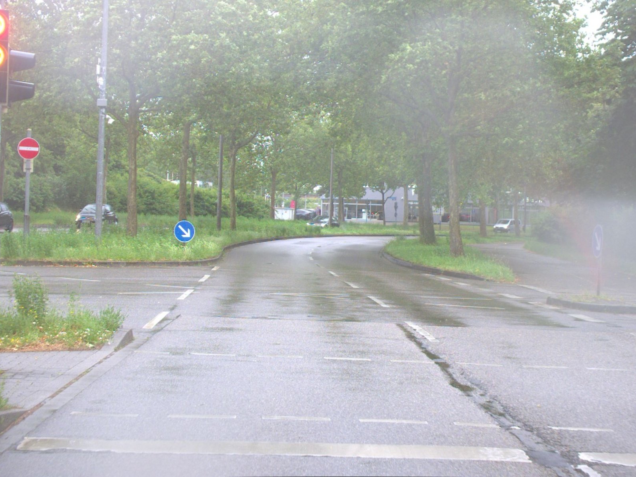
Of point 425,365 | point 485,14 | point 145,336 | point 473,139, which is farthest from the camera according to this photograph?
point 473,139

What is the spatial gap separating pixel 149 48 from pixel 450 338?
2749cm

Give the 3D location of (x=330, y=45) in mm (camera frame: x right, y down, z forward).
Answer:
(434, -6870, 48758)

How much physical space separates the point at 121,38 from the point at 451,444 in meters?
35.1

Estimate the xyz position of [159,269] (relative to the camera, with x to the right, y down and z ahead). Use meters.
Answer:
(-3.82, 0.74, 32.98)

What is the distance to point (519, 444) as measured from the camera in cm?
944

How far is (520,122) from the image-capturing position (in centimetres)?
4789

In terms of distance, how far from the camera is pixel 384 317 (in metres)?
20.3

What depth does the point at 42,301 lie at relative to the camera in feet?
50.7

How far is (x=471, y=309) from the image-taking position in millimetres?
22783

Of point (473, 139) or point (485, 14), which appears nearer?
point (485, 14)

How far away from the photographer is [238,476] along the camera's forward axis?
8.02 m

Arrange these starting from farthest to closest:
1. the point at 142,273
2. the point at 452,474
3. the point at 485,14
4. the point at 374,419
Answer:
1. the point at 485,14
2. the point at 142,273
3. the point at 374,419
4. the point at 452,474

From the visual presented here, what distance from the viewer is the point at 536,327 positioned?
19.8 meters

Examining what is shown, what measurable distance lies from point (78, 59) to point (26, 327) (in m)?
29.4

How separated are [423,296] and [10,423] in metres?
17.2

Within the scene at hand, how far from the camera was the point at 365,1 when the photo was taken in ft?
145

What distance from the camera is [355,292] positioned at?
2587 centimetres

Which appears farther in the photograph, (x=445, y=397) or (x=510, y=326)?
(x=510, y=326)

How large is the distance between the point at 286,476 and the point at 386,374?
518 centimetres

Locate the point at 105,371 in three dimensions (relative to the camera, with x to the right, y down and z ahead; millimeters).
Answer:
(-1952, 1217, 12576)

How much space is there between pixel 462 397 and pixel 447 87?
39.0 metres

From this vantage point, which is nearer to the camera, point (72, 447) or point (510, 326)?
point (72, 447)
